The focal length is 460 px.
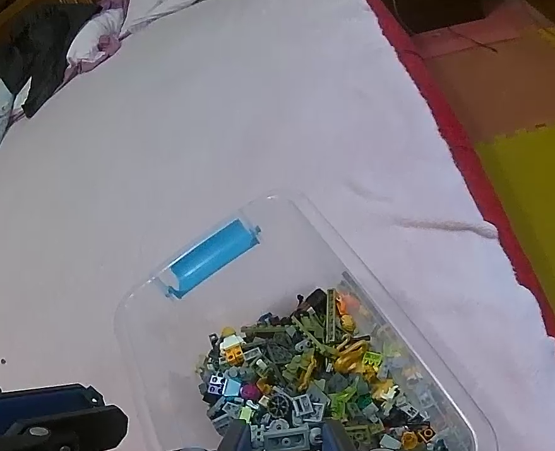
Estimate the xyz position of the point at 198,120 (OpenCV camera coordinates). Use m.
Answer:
(-0.143, -0.195, 0.841)

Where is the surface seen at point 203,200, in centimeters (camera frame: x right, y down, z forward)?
(-10.4, -3.6, 66.4)

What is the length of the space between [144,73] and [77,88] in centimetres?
37.3

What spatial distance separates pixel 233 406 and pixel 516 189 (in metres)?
0.960

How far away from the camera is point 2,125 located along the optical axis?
1.534 metres

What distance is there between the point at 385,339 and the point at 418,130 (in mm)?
320

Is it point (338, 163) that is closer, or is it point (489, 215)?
point (489, 215)

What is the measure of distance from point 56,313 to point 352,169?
470mm

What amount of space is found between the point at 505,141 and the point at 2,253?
126.2cm

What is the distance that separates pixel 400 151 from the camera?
58.6 cm

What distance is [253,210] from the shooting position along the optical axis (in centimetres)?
39.5

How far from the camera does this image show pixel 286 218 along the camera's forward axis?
0.400 metres

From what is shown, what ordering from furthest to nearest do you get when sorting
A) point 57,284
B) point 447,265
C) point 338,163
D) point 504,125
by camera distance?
point 504,125
point 57,284
point 338,163
point 447,265

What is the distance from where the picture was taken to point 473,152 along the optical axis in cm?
59.5

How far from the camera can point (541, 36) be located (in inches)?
56.13

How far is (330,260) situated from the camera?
48.8 cm

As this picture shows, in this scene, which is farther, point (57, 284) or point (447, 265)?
point (57, 284)

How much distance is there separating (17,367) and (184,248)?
0.321m

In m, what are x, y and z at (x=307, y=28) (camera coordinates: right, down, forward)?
(0.061, -0.431, 0.955)

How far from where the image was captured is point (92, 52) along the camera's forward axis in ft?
4.904

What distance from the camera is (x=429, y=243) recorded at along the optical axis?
1.552 ft

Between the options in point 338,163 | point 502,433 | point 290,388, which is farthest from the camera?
point 338,163

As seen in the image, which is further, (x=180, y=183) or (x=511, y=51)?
(x=511, y=51)
